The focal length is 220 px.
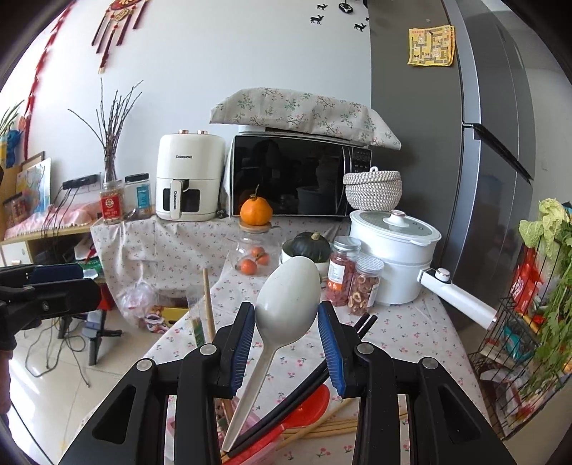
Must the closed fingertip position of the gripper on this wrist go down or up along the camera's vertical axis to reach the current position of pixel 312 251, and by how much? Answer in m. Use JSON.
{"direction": "up", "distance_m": 0.036}

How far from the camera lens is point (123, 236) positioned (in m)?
0.583

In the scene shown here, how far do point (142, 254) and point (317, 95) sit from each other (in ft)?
2.432

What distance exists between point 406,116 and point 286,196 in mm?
585

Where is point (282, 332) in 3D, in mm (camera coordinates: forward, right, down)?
(115, -3, 44)

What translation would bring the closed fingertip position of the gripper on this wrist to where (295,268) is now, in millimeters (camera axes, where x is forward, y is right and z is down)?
(7, 4, -26)

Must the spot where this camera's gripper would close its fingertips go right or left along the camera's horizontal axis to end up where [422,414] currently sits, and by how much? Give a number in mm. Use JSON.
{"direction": "right", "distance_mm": 43}

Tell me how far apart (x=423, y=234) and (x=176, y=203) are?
65.2 centimetres

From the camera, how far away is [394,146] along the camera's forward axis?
0.587m

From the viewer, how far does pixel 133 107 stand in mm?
625

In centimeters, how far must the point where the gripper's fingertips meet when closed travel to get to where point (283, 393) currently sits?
21.9

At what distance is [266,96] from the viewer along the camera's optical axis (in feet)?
1.633

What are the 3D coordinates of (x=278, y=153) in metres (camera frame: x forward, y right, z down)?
(0.589, -0.028, -0.283)

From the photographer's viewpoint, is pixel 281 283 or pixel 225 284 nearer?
pixel 281 283

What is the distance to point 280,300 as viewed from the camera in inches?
4.66

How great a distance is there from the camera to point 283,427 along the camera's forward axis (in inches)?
5.12

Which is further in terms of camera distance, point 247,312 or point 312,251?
point 312,251

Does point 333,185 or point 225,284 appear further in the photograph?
point 333,185

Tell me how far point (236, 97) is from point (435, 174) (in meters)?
0.647

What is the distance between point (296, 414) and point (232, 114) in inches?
23.73

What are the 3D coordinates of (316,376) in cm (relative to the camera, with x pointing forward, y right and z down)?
(12.9, 1.9, 8.3)

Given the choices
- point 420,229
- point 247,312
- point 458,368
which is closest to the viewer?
point 247,312

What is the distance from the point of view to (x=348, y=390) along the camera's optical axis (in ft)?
0.208

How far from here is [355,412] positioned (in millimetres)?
238

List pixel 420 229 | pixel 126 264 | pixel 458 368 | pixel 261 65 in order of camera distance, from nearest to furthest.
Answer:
1. pixel 458 368
2. pixel 420 229
3. pixel 126 264
4. pixel 261 65

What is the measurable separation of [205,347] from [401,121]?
948 millimetres

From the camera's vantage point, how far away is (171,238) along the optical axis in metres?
0.642
